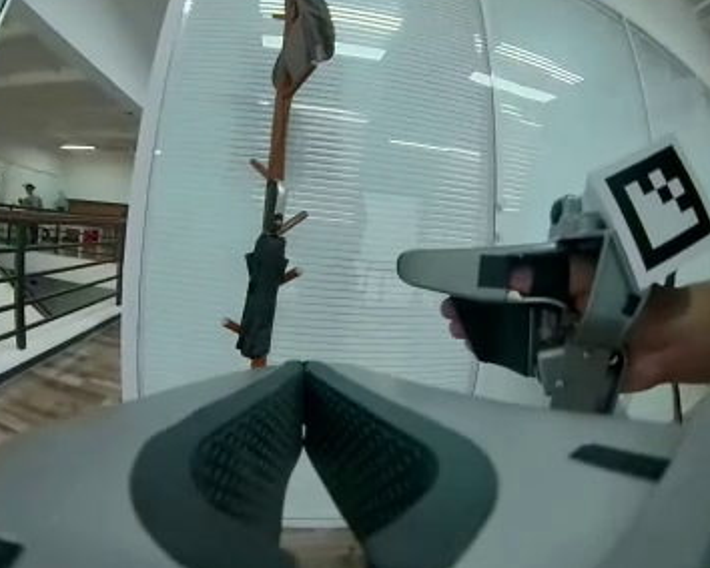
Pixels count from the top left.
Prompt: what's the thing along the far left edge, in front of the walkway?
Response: a metal railing

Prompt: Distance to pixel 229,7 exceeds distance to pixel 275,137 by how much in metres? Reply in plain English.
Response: The difference in camera distance, pixel 229,7 minus pixel 275,137, is 0.114 metres.

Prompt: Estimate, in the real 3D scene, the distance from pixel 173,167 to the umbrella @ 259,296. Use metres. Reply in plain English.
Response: Going straight from pixel 173,167 to the umbrella @ 259,296 covers 0.510 metres.

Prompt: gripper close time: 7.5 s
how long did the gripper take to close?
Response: 7.5 s

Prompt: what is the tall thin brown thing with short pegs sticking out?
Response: It's a wooden coat rack.

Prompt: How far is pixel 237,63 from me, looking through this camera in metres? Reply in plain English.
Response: The scene depth at pixel 237,63 is 0.680 metres.

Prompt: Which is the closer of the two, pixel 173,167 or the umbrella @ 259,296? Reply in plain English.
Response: Between the umbrella @ 259,296 and pixel 173,167, the nearer to the camera turns out to be the umbrella @ 259,296.

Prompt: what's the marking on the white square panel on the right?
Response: black and white fiducial marker pattern

